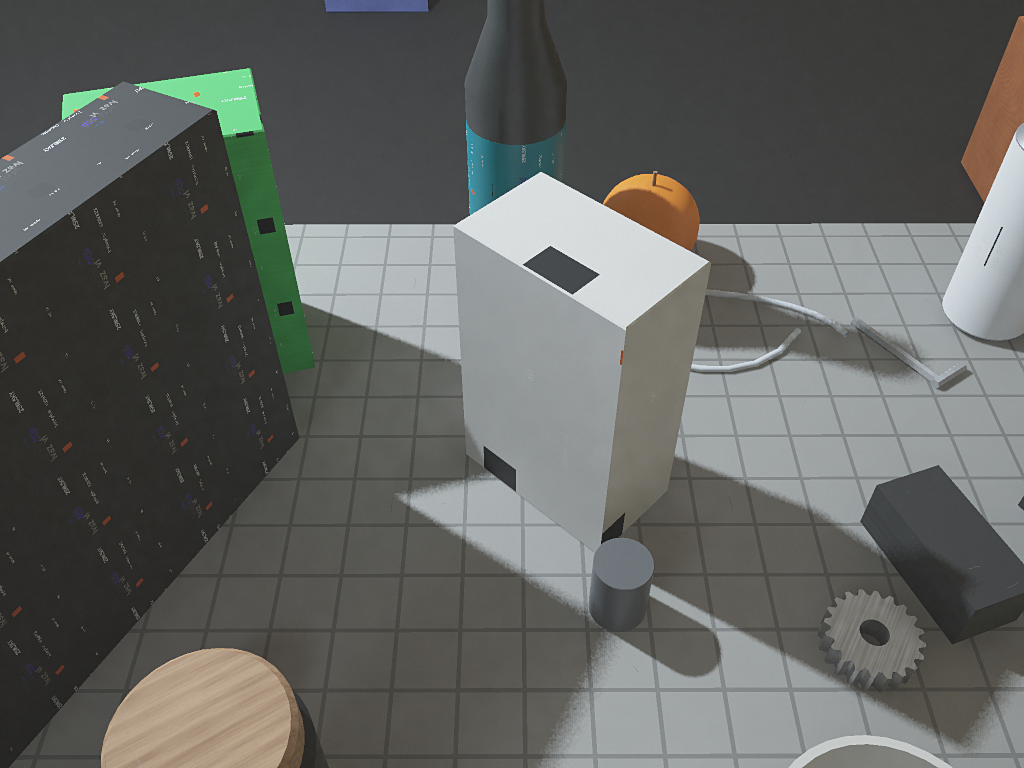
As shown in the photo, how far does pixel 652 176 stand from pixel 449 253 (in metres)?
0.149

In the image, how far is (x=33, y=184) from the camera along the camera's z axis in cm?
35.8

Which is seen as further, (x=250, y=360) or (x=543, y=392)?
(x=250, y=360)

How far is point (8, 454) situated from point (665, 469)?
306mm

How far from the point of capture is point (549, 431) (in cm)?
46.1

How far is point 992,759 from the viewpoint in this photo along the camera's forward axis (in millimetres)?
421

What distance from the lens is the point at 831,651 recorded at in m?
0.444

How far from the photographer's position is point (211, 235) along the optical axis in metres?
0.419

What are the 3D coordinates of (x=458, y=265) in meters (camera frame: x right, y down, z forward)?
(-0.025, -0.055, 0.438)

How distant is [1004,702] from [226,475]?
39.2 cm

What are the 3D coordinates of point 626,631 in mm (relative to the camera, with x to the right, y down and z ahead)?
(56, 121, 464)

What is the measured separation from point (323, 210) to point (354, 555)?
1.345 m

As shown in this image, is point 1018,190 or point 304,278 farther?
point 304,278

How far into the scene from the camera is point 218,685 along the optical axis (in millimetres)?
292

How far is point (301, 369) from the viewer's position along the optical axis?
58.5 cm

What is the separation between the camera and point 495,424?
49.6 centimetres
